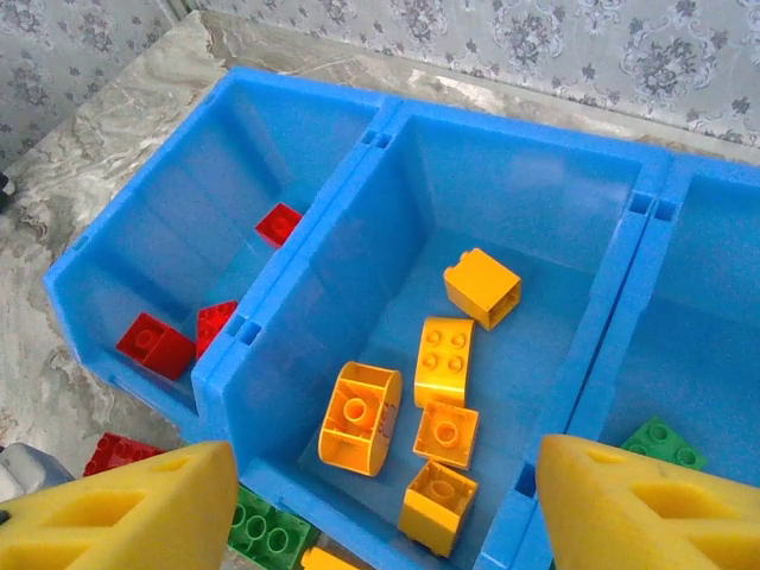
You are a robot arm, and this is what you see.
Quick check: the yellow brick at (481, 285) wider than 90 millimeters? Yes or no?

No.

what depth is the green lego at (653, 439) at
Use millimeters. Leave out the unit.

244

